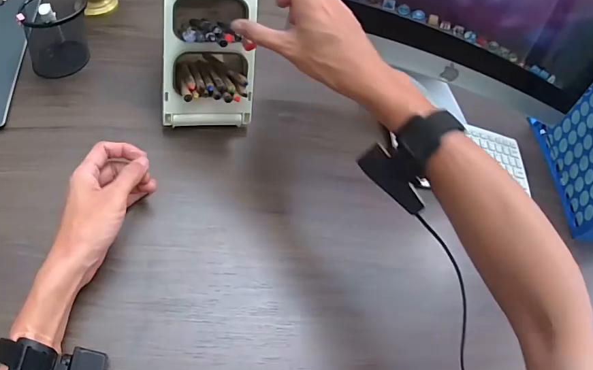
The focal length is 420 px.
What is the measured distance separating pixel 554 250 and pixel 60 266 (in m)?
0.39

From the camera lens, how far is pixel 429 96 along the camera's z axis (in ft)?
2.31

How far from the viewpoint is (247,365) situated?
0.36 meters

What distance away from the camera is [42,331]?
0.906 ft

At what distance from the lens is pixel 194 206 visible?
0.45 metres

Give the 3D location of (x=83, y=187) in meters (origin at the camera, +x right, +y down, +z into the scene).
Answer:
(-0.186, -0.003, 0.337)

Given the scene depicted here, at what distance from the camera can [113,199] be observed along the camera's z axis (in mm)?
342

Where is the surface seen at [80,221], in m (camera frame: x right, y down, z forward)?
(-0.181, 0.026, 0.320)

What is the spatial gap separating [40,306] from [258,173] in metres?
0.31

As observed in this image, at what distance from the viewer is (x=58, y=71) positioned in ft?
1.63

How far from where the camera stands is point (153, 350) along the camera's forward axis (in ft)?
1.10

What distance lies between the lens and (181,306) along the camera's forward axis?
0.37m

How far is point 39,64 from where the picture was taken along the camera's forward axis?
488 mm

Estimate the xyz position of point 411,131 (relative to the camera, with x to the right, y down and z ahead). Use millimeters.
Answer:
(94, -46, 332)

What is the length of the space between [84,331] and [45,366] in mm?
62
